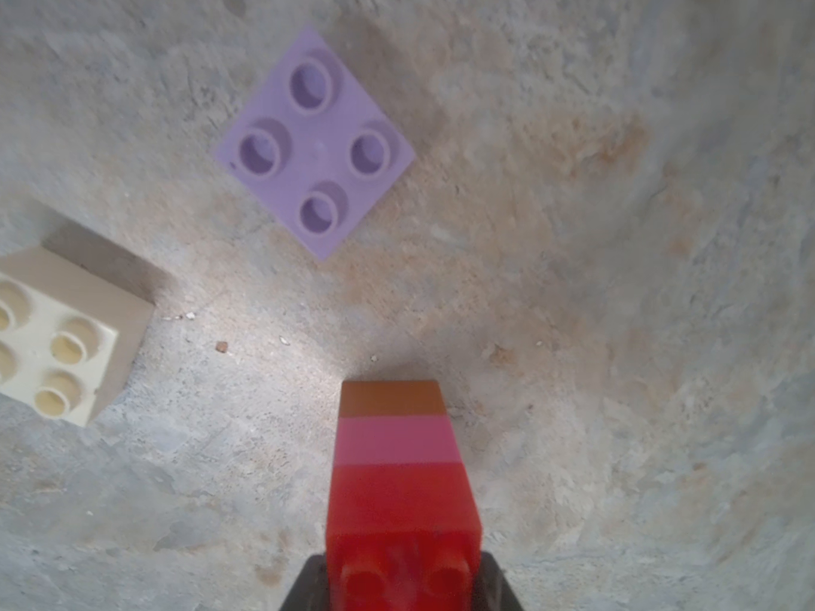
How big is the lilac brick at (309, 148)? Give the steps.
Physical size ≈ 3.1 cm
Edge pixels: (258, 199), (367, 92)
Size in the image = √((367 − 258)² + (199 − 92)²) = 153 px
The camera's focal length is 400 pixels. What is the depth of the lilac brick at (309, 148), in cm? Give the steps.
Depth = focal length × physical size ÷ size in the image = 400 × 3.1 ÷ 153 = 8.1 cm
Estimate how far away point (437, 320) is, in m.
0.123
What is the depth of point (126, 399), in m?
0.128
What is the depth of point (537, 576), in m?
0.171
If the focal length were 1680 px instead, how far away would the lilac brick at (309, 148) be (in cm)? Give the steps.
Depth = focal length × physical size ÷ size in the image = 1680 × 3.1 ÷ 153 = 34.0 cm
